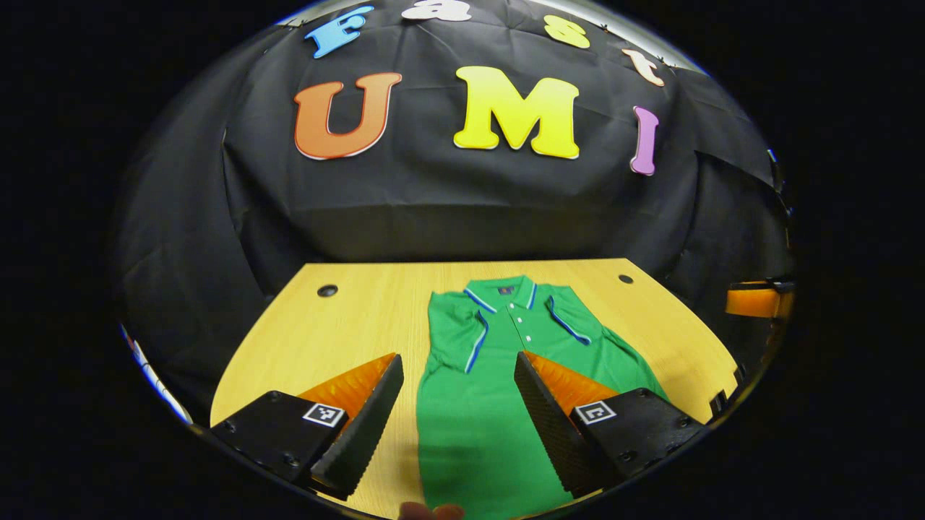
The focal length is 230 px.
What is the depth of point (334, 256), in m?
0.607
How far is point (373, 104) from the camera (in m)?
0.419
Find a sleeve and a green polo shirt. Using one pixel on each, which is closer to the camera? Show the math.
Sleeve: at (454, 315), depth: about 39.5 cm
Green polo shirt: at (470, 338), depth: about 34.5 cm
Compare the depths: 34.5 < 39.5
Closer: green polo shirt
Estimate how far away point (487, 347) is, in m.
0.336
